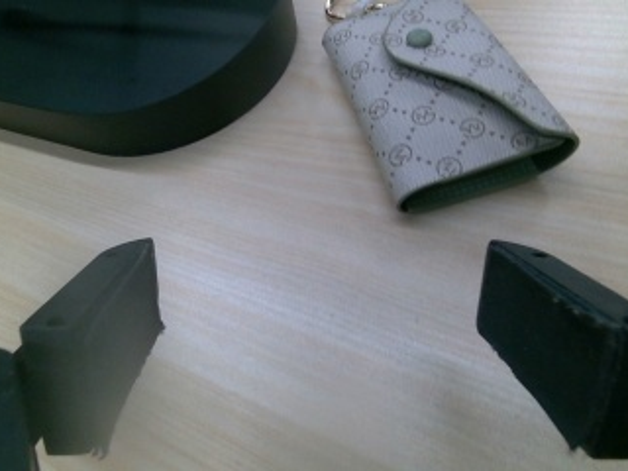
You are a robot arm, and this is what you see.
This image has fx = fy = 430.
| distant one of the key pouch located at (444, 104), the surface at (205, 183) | the surface at (205, 183) |
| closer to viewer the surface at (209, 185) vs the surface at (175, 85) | the surface at (209, 185) |
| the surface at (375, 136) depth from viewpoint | 17 centimetres |
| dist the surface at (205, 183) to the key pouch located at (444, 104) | 10 centimetres |
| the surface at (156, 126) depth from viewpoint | 19 centimetres |
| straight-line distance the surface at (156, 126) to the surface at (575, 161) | 17 centimetres |
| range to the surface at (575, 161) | 17 centimetres |
